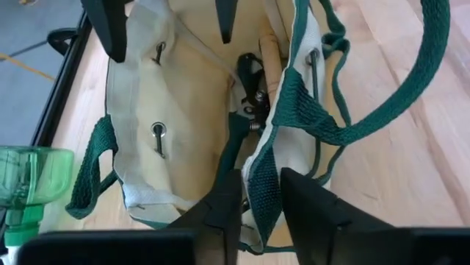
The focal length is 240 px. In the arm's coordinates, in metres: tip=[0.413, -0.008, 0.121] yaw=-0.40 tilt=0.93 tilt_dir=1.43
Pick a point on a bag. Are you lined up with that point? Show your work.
Bag: at (170, 173)
Where the gripper would land, going straight down: (258, 176)
Error right in the picture ~ -0.064 m
Error up in the picture ~ 0.018 m
Picture right, in the arm's axes = (cos(yaw), sin(yaw)) = (cos(-0.40), sin(-0.40)) = (0.921, -0.389)
Picture up, in the arm's axes = (-sin(yaw), cos(yaw)) = (0.389, 0.921)
Move = error right * picture right + error up * picture up = -0.064 * (0.921, -0.389) + 0.018 * (0.389, 0.921) = (-0.052, 0.041) m
New position = tip + move = (0.413, -0.008) + (-0.052, 0.041) = (0.361, 0.033) m
Distance to move = sqrt((-0.052)**2 + 0.041**2) = 0.066 m
Lined up (within 0.02 m)? 0.066 >= 0.02, so no
